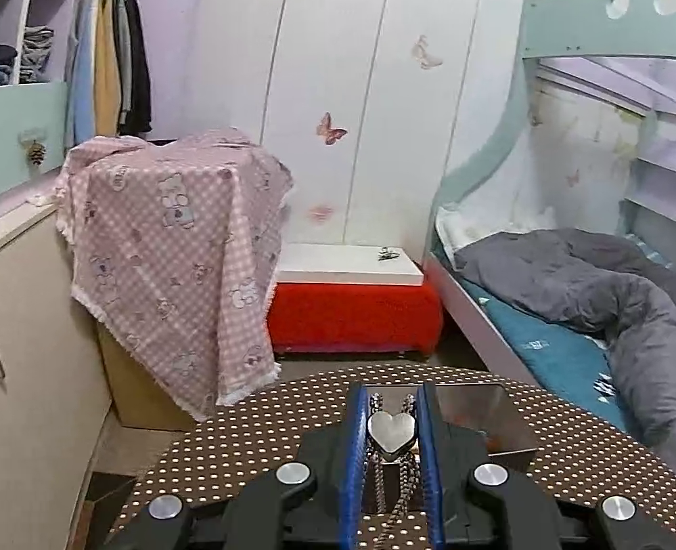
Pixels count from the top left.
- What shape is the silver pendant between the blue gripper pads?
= Heart-shaped
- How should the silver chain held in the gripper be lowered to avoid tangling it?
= Slowly, letting it hang freely
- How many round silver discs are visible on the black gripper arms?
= Four
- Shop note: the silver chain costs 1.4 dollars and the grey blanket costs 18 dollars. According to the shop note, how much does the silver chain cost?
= The silver chain costs 1.4 dollars.
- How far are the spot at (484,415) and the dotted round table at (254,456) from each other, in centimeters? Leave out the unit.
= 22.5
